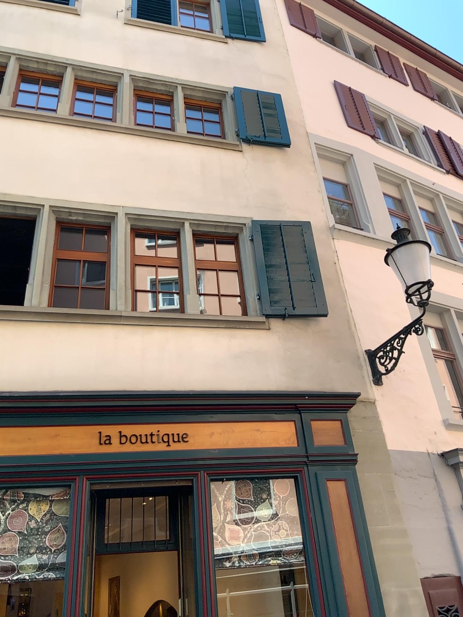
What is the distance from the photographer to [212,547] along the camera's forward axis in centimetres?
436

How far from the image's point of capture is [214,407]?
4.97 m

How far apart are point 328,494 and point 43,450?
100 inches

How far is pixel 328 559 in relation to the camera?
175 inches

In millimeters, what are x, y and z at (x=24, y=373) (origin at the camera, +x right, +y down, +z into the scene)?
(-1903, 609, 4715)

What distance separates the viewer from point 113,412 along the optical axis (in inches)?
185

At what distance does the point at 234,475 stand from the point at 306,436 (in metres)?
0.79

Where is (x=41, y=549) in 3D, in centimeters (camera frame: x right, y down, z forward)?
(-155, 197, 418)

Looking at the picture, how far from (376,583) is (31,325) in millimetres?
3881

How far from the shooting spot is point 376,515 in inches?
189

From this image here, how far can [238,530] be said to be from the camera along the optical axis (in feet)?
15.1

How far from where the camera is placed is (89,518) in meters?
4.29

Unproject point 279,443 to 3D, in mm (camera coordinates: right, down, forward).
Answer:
(452, 1307, 4938)

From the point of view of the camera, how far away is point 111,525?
174 inches

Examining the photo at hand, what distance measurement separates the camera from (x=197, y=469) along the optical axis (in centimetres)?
462
